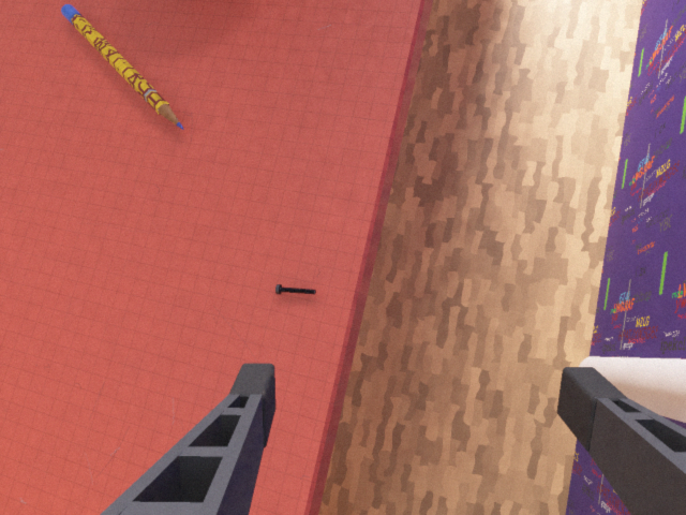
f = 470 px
Which is farther out, the bolt at column 294, row 290 or the pencil at column 120, row 64?
=> the pencil
What is the distance between the camera and pixel column 46, row 199, in cm?
=> about 31.1 cm
What depth does the camera see pixel column 307, row 166 at, in cm?
=> about 27.5 cm
what is distance of pixel column 180, row 40 to the camera
Answer in cm.
=> about 31.3 cm
please estimate depth for pixel column 145, row 467
Answer in cm.
=> about 26.0 cm
